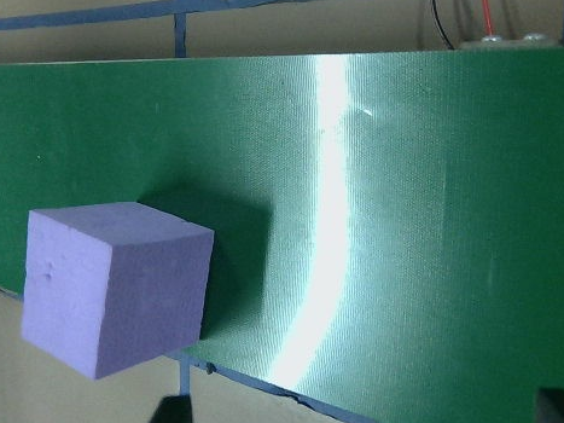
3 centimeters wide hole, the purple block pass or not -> no
